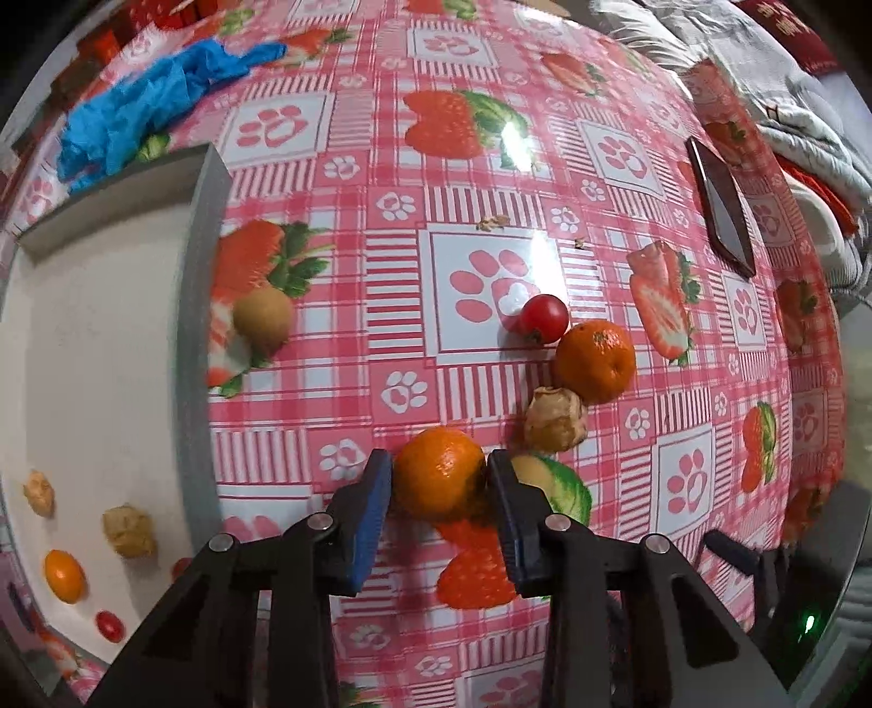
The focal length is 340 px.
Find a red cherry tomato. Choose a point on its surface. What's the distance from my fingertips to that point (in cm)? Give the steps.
Where the fingertips would meet: pixel (439, 459), depth ≈ 13.1 cm
Red cherry tomato: pixel (543, 323), depth ≈ 14.5 cm
Forward = object depth - fingertip depth = 14.5 - 13.1 = 1.4 cm
Right of the fingertips ≈ 4.7 cm
Down from the fingertips ≈ -5.7 cm
Distance = √(forward² + right² + down²) = √(1.4² + 4.7² + (-5.7)²) = 7.5 cm
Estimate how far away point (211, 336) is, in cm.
13.4
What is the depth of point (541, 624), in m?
0.144
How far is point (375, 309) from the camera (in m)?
0.150
